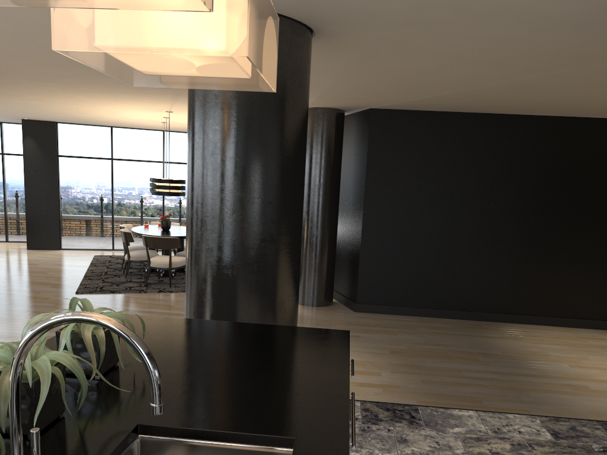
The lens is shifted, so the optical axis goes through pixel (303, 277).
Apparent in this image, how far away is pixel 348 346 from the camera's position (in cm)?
215

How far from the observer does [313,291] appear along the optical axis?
7426 mm

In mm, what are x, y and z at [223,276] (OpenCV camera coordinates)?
(-515, -8, 3381)

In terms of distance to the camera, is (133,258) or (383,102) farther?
(133,258)

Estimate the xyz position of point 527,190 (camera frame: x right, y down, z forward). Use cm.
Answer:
(292, -114, 682)

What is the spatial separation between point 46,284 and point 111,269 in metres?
1.49

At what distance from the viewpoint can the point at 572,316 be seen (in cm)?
704

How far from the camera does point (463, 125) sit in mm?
6746

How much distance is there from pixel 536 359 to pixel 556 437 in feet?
7.99

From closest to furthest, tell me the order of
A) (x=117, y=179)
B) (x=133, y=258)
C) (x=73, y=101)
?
(x=73, y=101)
(x=133, y=258)
(x=117, y=179)

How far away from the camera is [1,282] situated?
7944 millimetres

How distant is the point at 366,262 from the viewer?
716cm

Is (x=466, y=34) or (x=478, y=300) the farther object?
(x=478, y=300)

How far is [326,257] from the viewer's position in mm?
7367

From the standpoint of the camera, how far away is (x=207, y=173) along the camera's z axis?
327 cm

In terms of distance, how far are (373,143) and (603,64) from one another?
3.20 m

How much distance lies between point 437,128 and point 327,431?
20.0 feet

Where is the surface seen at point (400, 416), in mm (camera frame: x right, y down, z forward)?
(649, 928, 3503)

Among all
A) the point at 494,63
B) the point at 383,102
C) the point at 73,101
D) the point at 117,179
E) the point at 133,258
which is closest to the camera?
the point at 494,63

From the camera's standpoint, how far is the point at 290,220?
358cm

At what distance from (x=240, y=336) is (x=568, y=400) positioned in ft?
11.6

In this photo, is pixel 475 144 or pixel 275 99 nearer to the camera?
pixel 275 99

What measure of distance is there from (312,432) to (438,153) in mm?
6067
